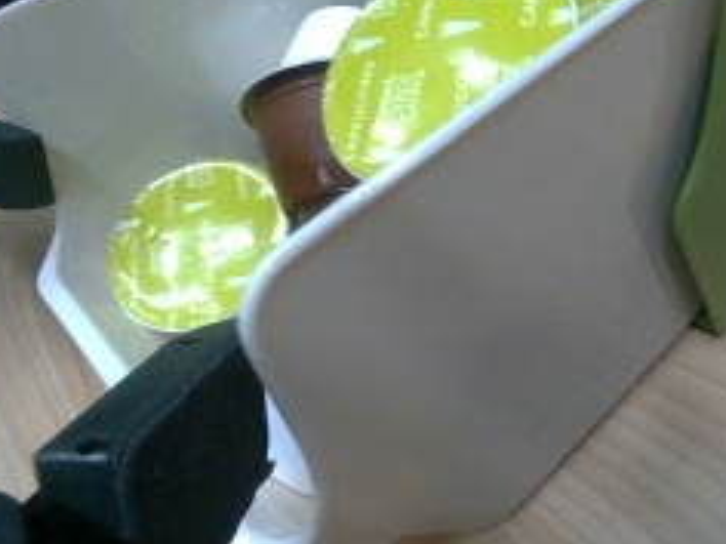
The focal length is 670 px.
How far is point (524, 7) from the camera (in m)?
0.122
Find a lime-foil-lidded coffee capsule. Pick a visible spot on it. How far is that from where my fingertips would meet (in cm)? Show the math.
Where the fingertips would meet: pixel (513, 364), depth ~ 11.2 cm
Lime-foil-lidded coffee capsule: pixel (201, 225), depth ~ 18.3 cm
Ahead = object depth - fingertip depth = 18.3 - 11.2 = 7.1 cm
Right of the fingertips ~ -8.0 cm
Down from the fingertips ~ -3.4 cm
Distance = sqrt(ahead**2 + right**2 + down**2) = sqrt(7.1**2 + (-8.0)**2 + (-3.4)**2) = 11.2 cm
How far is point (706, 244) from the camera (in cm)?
15.4
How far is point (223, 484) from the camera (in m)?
0.076
